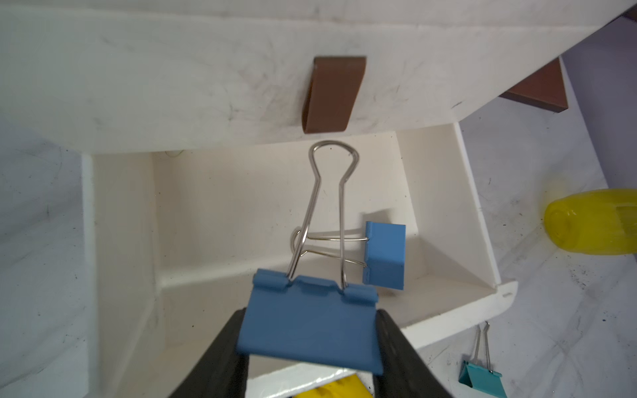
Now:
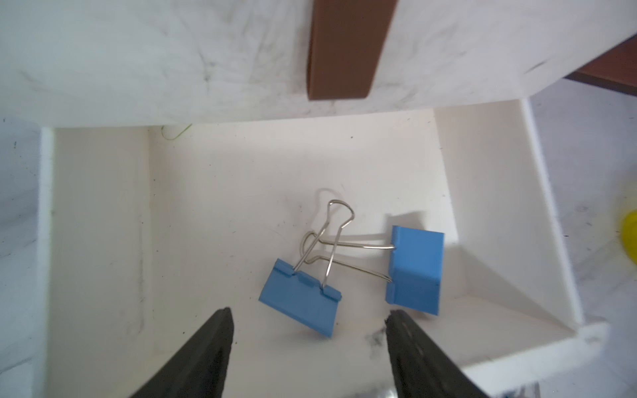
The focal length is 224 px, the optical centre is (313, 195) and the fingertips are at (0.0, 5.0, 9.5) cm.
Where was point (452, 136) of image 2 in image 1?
[410, 148]
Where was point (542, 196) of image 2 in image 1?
[471, 194]
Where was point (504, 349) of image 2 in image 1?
[449, 306]
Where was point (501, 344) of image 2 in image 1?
[447, 304]
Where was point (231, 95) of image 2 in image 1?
[245, 128]
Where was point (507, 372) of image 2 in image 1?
[451, 321]
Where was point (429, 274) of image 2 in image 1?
[395, 258]
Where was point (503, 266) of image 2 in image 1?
[449, 248]
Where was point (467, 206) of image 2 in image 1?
[423, 203]
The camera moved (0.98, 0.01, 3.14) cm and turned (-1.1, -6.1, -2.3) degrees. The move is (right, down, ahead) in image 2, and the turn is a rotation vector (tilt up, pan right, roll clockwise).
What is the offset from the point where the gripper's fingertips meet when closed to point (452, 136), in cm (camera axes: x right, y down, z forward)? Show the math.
Match in image 1: (410, 148)
Lens distortion: small
Without the rotation = (410, 148) rotated by (1.1, 6.1, 2.3) degrees = (442, 145)
Parallax in x = 442 - 452 = -10 px
Pixels from centre = 442 - 313 = 129 px
Depth = (focal length * move right - pixels from centre * move ahead) / parallax = (224 * 0.98 - 129 * 3.14) / (-10) = (219.52 - 405.06) / (-10) = -185.54 / (-10) = 18.6 cm
Right of the camera ~ 11.6 cm
Down from the camera ~ -4.6 cm
Offset = (right, down, depth) - fingertips = (11.6, -4.6, 18.6) - (0.0, 5.0, 9.5) = (11.6, -9.6, 9.1) cm
Would the fingertips close on that exact spot? no
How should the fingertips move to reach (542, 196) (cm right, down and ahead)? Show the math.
Match in image 1: (471, 194)
Lens distortion: small
Without the rotation = (471, 194) rotated by (1.1, 6.1, 2.3) degrees = (510, 197)
Parallax in x = 510 - 542 = -32 px
Pixels from centre = 510 - 313 = 197 px
Depth = (focal length * move right - pixels from centre * move ahead) / parallax = (224 * 0.98 - 197 * 3.14) / (-32) = (219.52 - 618.58) / (-32) = -399.06 / (-32) = 12.5 cm
Right of the camera = (x - centre x) * depth / focal length = (542 - 313) * 12.5 / 224 = 12.8 cm
Down from the camera = (y - centre y) * depth / focal length = (196 - 195) * 12.5 / 224 = 0.1 cm
Offset = (right, down, depth) - fingertips = (12.8, 0.1, 12.5) - (0.0, 5.0, 9.5) = (12.8, -4.9, 3.0) cm
Would the fingertips close on that exact spot? no
